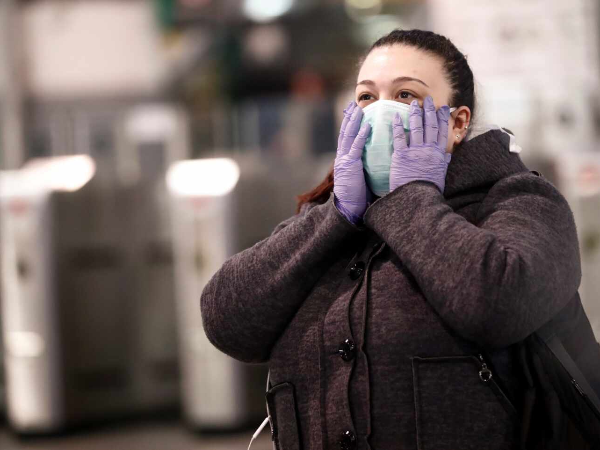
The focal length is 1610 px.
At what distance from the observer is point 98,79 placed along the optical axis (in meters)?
13.6

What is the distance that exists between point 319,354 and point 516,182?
47cm

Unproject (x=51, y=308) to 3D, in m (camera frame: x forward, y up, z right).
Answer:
(10.29, -0.54, -1.58)

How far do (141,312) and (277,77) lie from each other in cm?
428

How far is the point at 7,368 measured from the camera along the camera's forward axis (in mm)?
10414

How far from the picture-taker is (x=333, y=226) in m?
2.89

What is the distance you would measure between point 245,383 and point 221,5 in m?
4.10

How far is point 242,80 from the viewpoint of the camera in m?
14.6

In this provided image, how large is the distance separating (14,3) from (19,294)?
3.77 meters

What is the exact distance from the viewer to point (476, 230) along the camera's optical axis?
259 cm

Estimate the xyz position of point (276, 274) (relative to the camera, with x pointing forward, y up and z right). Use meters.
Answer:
(2.98, -0.09, -0.04)

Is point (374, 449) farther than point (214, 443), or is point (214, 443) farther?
point (214, 443)

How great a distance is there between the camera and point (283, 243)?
3034mm

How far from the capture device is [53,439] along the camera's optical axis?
10.2 metres

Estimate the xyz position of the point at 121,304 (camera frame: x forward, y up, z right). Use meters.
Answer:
(11.17, -0.55, -1.24)

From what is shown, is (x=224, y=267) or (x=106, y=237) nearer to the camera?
(x=224, y=267)

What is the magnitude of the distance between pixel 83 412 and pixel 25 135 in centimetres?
304

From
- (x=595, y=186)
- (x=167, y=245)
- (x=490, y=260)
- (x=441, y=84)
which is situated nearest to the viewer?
(x=490, y=260)

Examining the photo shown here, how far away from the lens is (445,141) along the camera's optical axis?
2.93 metres

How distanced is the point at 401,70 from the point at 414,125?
0.49ft

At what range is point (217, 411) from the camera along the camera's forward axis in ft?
32.3

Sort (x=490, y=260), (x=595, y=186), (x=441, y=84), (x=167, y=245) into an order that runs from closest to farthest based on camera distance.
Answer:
(x=490, y=260) < (x=441, y=84) < (x=595, y=186) < (x=167, y=245)

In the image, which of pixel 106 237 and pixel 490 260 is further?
pixel 106 237
